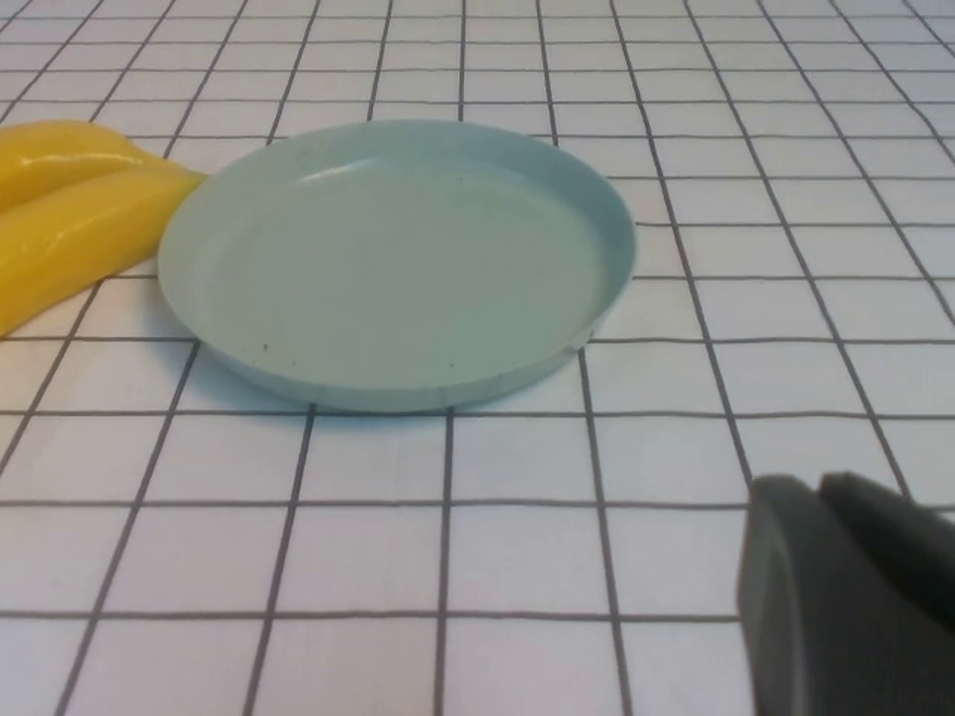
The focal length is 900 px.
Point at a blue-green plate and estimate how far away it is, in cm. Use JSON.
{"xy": [388, 252], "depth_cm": 39.8}
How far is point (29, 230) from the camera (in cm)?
34.7
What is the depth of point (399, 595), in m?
0.270
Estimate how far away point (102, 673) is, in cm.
25.2
